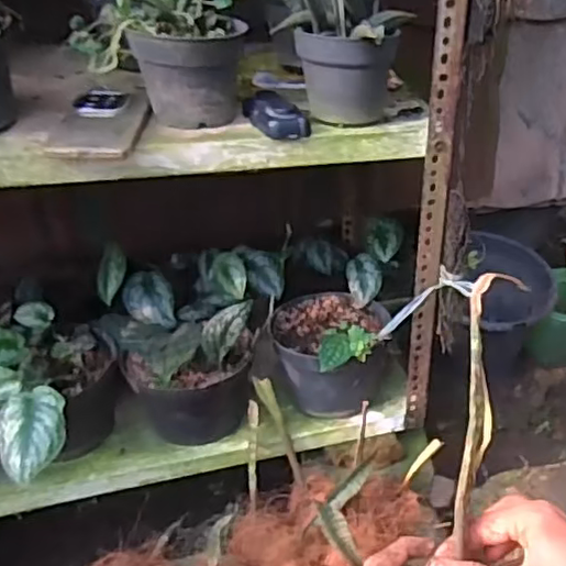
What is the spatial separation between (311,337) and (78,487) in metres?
0.366

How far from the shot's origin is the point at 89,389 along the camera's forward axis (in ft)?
3.116

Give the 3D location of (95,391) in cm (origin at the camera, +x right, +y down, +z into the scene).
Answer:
(-24.0, 14.8, 96.7)

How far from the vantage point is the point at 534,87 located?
1.262 meters

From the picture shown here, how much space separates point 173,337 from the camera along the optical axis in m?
0.958

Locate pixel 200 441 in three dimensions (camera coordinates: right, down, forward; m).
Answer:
(-0.110, 0.228, 0.995)

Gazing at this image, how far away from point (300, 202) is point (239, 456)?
0.480 m

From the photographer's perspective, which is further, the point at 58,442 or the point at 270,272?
the point at 270,272

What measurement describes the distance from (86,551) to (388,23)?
3.200 ft

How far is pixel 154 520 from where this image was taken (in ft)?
4.089

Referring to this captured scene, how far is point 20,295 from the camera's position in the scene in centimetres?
110.9

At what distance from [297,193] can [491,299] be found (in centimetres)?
52.1

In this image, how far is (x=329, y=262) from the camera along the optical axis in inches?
43.79

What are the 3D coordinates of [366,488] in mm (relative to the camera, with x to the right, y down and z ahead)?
(121, 293, 935)

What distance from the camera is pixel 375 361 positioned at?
110.1 centimetres

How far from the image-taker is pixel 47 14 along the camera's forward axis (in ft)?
3.230

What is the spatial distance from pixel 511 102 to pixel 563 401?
632 mm

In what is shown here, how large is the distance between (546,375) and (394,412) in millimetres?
488

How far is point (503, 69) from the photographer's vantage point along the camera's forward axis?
1239mm

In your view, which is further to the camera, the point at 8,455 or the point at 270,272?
the point at 270,272
